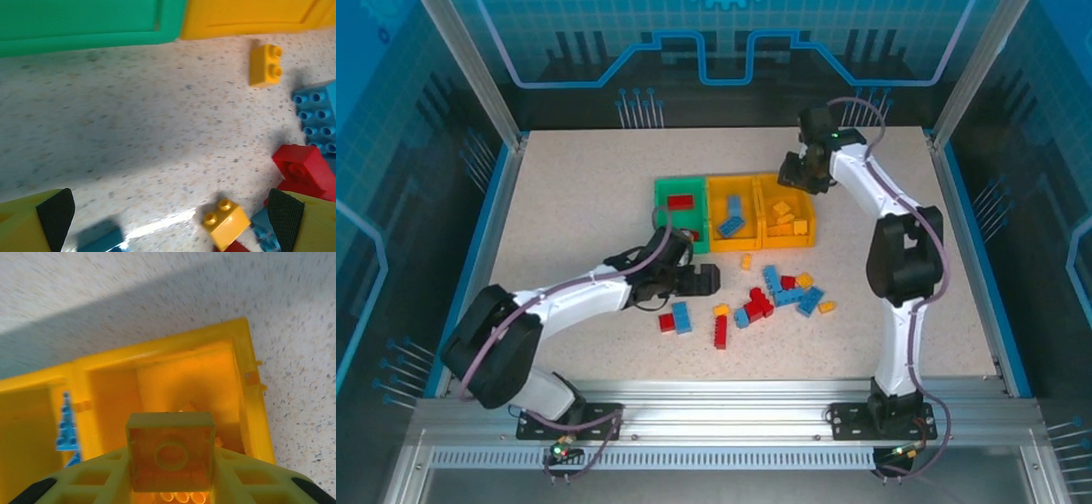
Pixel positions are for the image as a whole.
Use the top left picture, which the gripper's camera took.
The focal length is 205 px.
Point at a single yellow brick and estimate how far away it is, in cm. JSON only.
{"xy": [266, 64], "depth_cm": 16.3}
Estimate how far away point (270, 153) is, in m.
0.187
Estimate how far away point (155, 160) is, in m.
0.150
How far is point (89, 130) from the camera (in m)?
0.136
